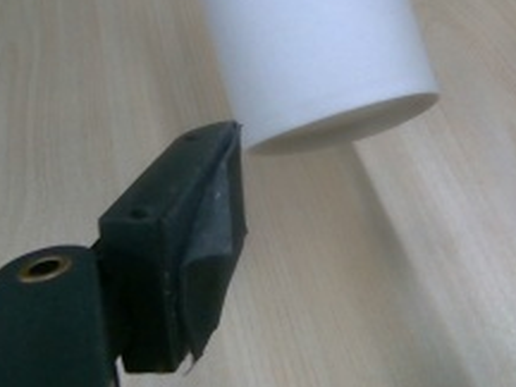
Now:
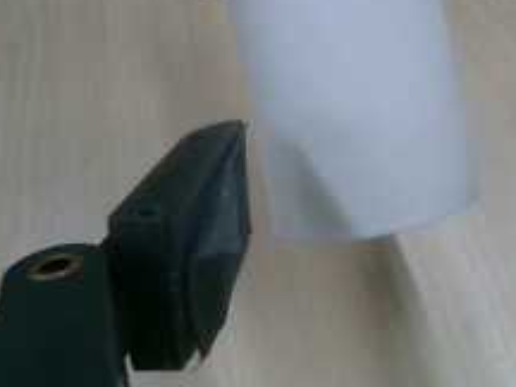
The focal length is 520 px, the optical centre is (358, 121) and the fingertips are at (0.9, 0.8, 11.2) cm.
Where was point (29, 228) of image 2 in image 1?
[36, 199]
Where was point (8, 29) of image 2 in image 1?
[7, 33]
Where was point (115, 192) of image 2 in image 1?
[113, 164]
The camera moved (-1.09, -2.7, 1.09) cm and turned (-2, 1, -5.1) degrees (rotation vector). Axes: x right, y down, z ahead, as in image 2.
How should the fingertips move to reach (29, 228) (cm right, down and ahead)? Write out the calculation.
In image 1: (36, 199)
Lens distortion: small
With the camera's turn undone = (36, 199) rotated by (2, -1, 5.1) degrees = (20, 152)
Parallax in y = 152 - 228 = -76 px
Pixels from centre = 152 - 121 = 31 px
Depth = (focal length * move down - pixels from centre * move ahead) / parallax = (520 * (-2.7) - 31 * 1.09) / (-76) = (-1404 - 33.79) / (-76) = -1437.79 / (-76) = 18.9 cm
Right of the camera = (x - centre x) * depth / focal length = (29 - 358) * 18.9 / 520 = -12.0 cm
Down from the camera = (y - centre y) * depth / focal length = (228 - 121) * 18.9 / 520 = 3.9 cm
From the fingertips = (right, down, depth) - fingertips = (-12.0, 3.9, 18.9) - (0.9, 0.8, 11.2) = (-12.9, 3.1, 7.7) cm
Between the fingers? no
